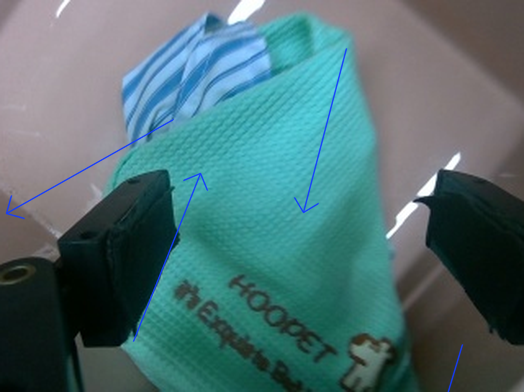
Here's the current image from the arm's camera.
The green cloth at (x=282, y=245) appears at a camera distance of 13.4 centimeters.
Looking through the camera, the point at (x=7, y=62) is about 16.3 centimeters away.
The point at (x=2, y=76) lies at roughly 16.4 centimeters from the camera.
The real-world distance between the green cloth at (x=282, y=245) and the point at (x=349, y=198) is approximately 3.2 centimeters.
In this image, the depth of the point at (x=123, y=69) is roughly 15.7 centimeters.
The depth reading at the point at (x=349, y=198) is 13.7 centimeters.
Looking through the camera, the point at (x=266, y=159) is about 13.1 centimeters away.
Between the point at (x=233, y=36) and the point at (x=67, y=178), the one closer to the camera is the point at (x=233, y=36).
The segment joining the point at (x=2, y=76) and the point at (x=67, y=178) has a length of 5.4 centimeters.
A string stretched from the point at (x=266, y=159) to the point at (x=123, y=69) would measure 7.9 centimeters.
